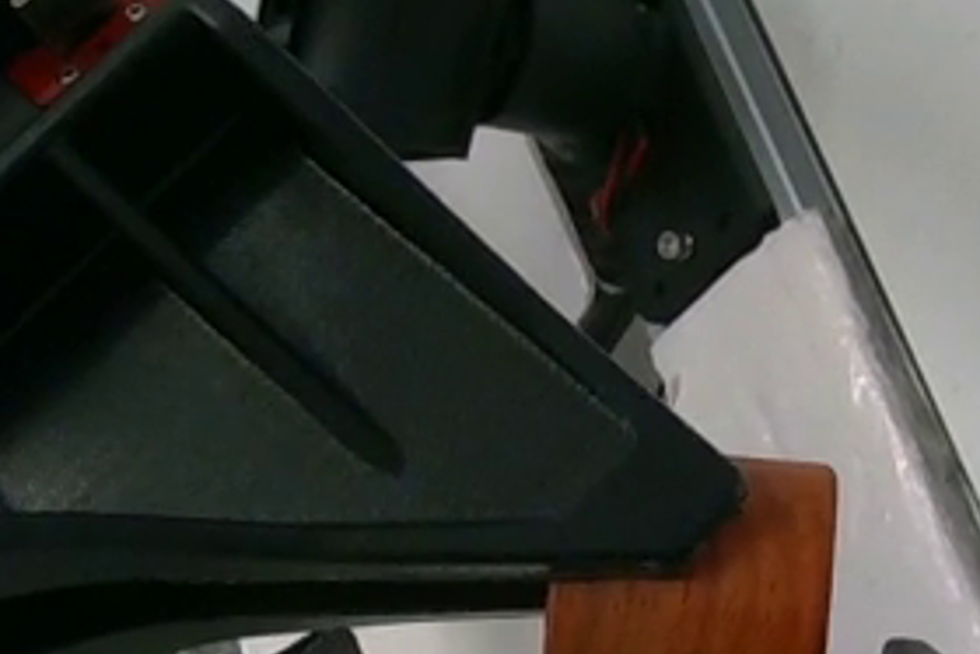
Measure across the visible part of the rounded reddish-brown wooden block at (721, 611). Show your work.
Real size ≈ 2.9 cm
Edges: (552, 595), (827, 622)
Apparent size = √((827 − 552)² + (622 − 595)²) = 276 px
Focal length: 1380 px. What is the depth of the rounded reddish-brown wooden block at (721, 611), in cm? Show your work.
Distance from the camera = focal length × real size / apparent size = 1380 × 2.9 / 276 = 14.5 cm
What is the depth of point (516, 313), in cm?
15.0
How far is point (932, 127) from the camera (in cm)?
42.0
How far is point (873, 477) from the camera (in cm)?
43.4
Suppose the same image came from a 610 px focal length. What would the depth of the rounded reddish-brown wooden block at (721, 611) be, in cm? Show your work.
Distance from the camera = focal length × real size / apparent size = 610 × 2.9 / 276 = 6.4 cm
